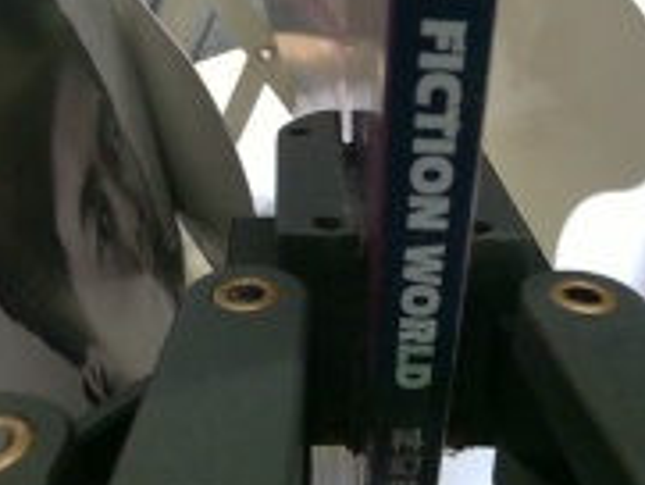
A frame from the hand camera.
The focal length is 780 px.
The spot at pixel (625,119) sits 0.260 m from the camera.
Measured from the camera, the closer of the spot at pixel (643,340) and the spot at pixel (90,144) is the spot at pixel (643,340).
Judging by eye, the spot at pixel (119,254) is 0.244 m from the camera.
The photo places the spot at pixel (479,33) at a depth of 0.058 m.
The distance from the camera to the spot at pixel (329,219) exceeds that to the spot at pixel (447,155) by 0.028 m.
